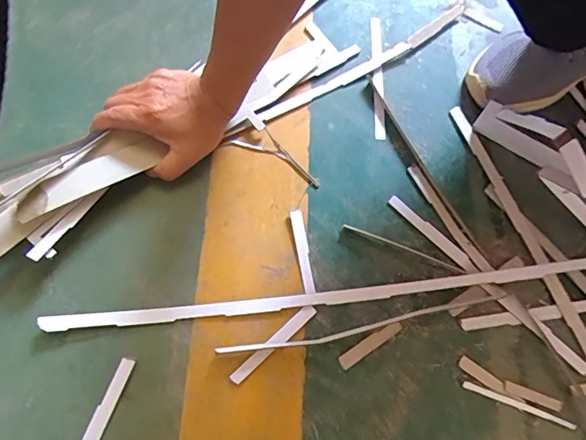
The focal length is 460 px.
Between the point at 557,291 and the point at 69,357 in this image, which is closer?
the point at 69,357

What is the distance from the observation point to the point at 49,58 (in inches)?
20.21

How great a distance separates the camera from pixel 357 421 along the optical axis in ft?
1.309

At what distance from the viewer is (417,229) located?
18.42 inches

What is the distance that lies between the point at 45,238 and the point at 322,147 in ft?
0.952

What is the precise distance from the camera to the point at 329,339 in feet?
1.371

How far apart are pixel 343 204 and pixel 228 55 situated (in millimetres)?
182

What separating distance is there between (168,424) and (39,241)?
0.199 meters

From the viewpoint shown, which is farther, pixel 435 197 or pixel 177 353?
pixel 435 197

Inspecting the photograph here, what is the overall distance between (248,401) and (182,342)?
7.7 cm

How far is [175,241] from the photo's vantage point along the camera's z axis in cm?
44.9

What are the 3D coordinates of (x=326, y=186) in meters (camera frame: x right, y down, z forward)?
(0.034, -0.034, 0.483)

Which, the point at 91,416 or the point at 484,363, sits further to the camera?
the point at 484,363

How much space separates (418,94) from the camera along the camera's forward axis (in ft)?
1.781

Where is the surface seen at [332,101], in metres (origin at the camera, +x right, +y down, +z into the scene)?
(0.042, -0.132, 0.526)

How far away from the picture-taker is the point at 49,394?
0.376 m

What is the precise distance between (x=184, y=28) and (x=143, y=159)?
0.628 ft

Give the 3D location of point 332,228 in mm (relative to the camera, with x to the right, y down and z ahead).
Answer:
(38, 8, 466)

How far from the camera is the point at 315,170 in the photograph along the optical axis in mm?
490

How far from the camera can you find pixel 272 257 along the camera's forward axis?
0.450 meters

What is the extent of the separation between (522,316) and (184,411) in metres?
0.322

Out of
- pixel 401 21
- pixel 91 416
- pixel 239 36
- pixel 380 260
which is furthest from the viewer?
pixel 401 21

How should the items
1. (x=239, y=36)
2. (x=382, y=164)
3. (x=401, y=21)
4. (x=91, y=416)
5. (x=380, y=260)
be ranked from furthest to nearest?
1. (x=401, y=21)
2. (x=382, y=164)
3. (x=380, y=260)
4. (x=239, y=36)
5. (x=91, y=416)
